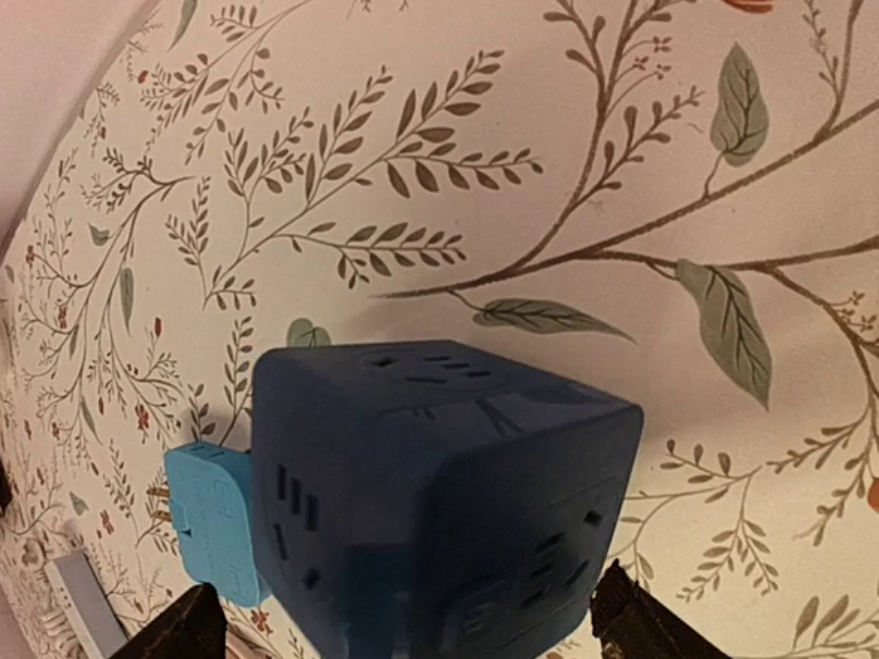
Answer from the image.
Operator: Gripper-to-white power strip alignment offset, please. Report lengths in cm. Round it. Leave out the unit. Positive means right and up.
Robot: [-24, -20]
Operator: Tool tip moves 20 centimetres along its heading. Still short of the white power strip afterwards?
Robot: nope
